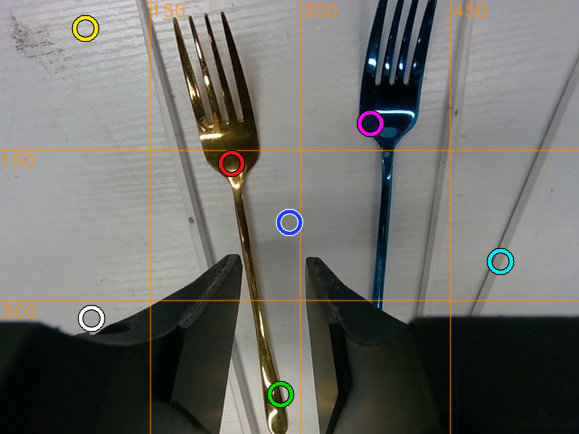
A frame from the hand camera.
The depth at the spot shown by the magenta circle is 14.1 centimetres.
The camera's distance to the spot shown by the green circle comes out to 19.5 centimetres.
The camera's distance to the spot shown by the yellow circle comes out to 13.1 centimetres.
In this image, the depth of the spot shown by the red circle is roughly 14.7 centimetres.
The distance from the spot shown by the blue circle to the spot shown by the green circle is 10.2 centimetres.
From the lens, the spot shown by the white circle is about 17.8 centimetres away.
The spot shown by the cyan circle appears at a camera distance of 16.5 centimetres.
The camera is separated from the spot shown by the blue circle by 15.9 centimetres.
